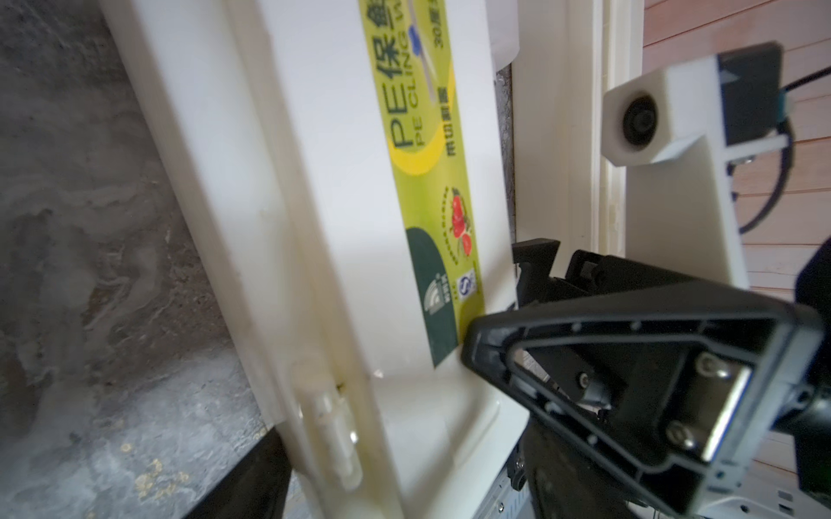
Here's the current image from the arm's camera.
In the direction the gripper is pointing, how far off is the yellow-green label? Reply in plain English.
Close to 0.021 m.
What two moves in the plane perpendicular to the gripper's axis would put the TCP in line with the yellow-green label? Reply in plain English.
Just 0.001 m to the left and 0.104 m up.
